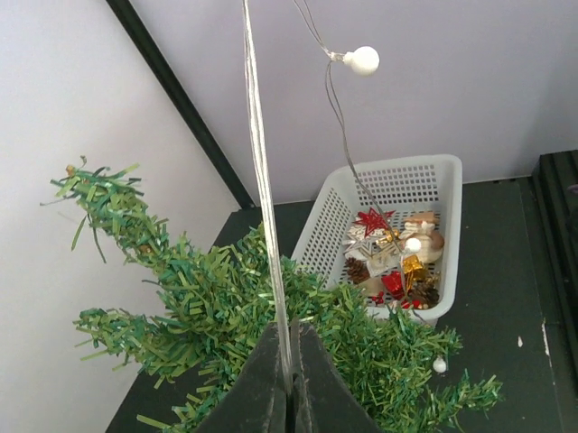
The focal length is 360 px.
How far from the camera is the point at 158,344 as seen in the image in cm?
17.9

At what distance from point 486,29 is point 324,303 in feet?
1.943

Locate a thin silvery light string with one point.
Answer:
[264, 180]

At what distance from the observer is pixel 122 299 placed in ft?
2.309

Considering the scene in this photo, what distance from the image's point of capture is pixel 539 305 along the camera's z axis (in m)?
0.505

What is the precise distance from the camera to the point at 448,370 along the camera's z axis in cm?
49.1

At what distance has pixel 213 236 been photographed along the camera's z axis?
95.2 centimetres

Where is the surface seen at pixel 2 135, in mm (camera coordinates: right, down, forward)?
(-447, -129, 543)

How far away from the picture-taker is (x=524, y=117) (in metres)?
0.663

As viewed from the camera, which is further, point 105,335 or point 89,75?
point 89,75

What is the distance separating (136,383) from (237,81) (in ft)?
2.201

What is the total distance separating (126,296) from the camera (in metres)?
0.712

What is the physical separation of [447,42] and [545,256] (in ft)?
1.294

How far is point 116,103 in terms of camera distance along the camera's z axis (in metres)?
0.718

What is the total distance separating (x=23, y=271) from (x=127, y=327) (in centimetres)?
51.3

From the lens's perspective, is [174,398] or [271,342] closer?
[271,342]

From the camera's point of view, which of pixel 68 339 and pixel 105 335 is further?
pixel 68 339

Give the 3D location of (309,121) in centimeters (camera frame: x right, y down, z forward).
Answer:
(4.4, -22.4, 81.0)
